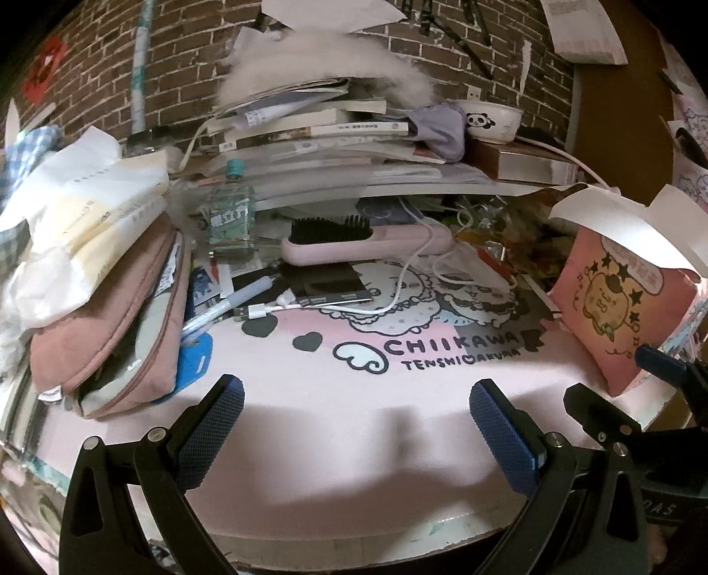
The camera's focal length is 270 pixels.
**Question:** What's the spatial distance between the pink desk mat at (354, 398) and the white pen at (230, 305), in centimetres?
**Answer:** Around 12.8 centimetres.

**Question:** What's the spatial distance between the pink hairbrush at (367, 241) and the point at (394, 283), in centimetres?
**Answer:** Around 5.1 centimetres.

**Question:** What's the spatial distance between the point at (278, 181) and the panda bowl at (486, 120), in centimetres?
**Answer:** Around 29.9 centimetres.

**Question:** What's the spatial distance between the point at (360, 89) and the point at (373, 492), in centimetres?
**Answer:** Around 51.9 centimetres.

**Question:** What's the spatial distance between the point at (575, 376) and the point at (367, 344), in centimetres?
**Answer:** Around 19.0 centimetres.

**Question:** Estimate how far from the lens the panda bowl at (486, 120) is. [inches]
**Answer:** Somewhere near 11.3 inches.

